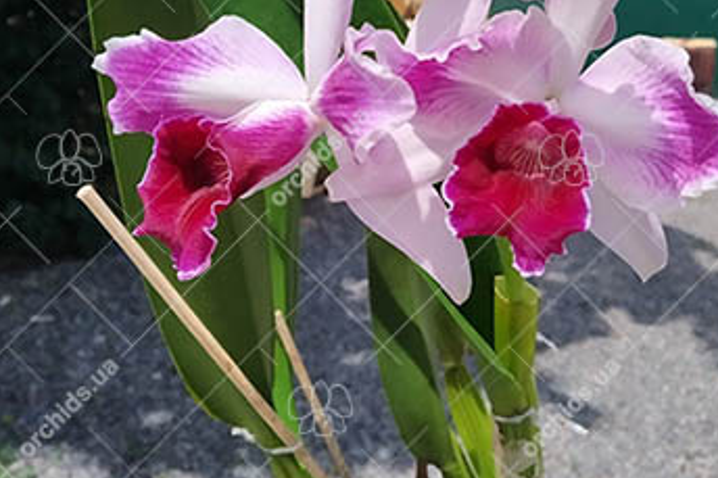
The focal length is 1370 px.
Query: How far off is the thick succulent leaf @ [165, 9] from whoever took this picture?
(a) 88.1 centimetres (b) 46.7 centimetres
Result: b
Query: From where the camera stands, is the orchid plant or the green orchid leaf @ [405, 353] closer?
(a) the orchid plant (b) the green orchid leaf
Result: a
